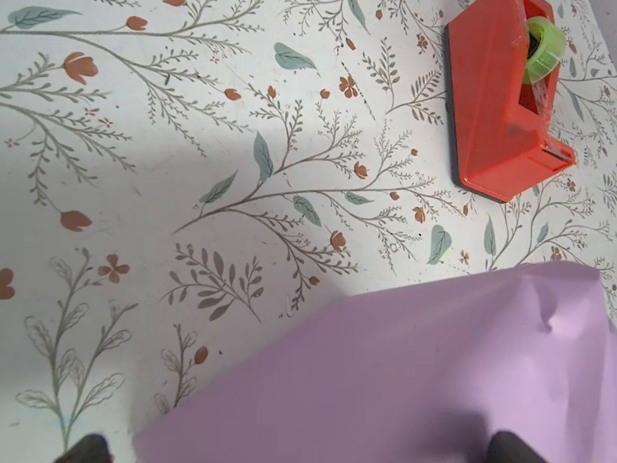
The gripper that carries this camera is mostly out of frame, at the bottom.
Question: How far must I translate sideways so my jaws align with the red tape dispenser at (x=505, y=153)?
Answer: 15.1 cm right.

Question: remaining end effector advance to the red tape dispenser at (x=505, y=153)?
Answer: 22.2 cm.

